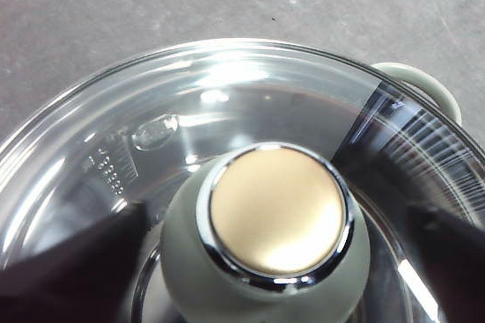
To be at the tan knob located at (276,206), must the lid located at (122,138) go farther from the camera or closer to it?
Closer
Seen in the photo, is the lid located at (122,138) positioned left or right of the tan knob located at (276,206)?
Left
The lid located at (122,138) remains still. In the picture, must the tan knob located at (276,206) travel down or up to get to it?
Up
